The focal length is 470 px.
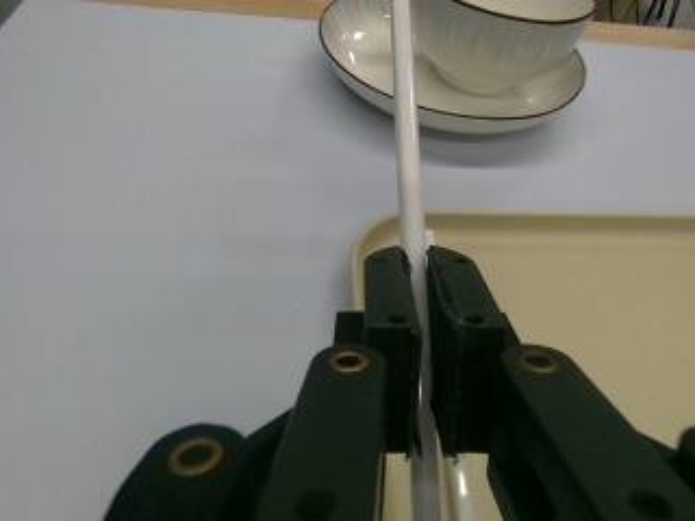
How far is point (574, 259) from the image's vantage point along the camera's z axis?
0.770 ft

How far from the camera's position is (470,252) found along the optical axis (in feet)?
0.759

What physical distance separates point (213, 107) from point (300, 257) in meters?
0.130

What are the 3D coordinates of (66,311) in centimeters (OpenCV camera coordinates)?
(-11.4, 2.1, 19.6)

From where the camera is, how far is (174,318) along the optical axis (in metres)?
0.198

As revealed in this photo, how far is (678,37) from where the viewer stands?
47.1 centimetres

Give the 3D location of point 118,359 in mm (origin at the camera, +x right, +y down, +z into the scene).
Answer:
(-88, 38, 185)

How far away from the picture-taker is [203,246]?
223 millimetres

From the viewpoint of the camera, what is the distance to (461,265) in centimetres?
9.4

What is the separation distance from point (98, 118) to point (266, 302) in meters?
0.163

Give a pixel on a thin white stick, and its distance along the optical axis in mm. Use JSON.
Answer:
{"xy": [407, 163], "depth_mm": 122}

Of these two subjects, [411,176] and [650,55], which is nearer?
[411,176]

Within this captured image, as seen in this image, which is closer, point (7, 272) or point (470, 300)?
point (470, 300)

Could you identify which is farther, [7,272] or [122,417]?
[7,272]

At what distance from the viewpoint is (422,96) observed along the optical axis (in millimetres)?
308

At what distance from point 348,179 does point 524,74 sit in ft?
0.421

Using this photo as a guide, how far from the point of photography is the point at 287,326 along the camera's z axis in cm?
20.0

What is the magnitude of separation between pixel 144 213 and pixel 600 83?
0.343 m
